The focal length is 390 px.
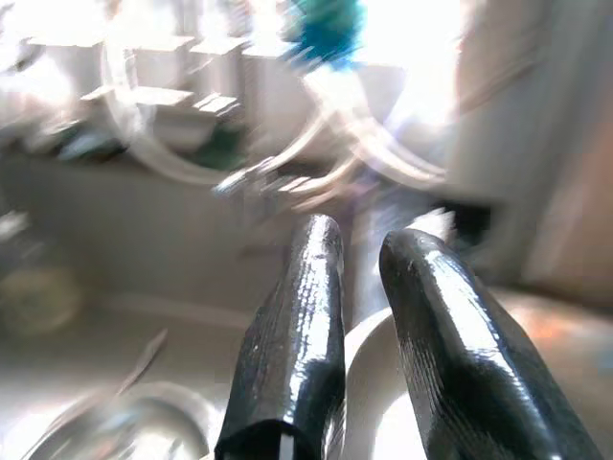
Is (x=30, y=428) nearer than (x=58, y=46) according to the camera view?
Yes

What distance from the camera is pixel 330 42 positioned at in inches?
10.96

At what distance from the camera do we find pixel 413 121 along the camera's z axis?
41.8 cm

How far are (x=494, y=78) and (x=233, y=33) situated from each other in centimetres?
29.4

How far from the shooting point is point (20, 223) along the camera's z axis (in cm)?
48.2

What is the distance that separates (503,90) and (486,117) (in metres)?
0.023

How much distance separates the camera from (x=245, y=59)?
43.9 cm

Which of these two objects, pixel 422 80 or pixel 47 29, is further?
pixel 47 29

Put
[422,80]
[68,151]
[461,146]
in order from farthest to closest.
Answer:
[68,151], [422,80], [461,146]

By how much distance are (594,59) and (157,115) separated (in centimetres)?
41.7

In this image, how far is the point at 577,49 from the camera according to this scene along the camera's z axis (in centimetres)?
18.7

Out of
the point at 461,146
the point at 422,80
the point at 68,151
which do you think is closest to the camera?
the point at 461,146

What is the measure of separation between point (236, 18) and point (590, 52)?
1.217 ft

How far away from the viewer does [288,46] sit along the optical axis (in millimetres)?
308

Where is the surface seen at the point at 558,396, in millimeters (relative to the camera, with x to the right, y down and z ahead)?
(37, 26, 56)

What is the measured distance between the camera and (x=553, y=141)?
203mm

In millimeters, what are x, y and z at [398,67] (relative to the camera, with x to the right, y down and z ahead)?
(98, -163, 403)

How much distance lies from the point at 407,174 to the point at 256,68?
214mm

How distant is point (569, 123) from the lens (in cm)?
19.5

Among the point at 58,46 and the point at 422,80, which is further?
the point at 58,46

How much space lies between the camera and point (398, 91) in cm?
40.9

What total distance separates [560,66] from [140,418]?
0.478 m

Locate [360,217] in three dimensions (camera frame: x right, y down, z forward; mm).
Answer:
(48, -4, 338)
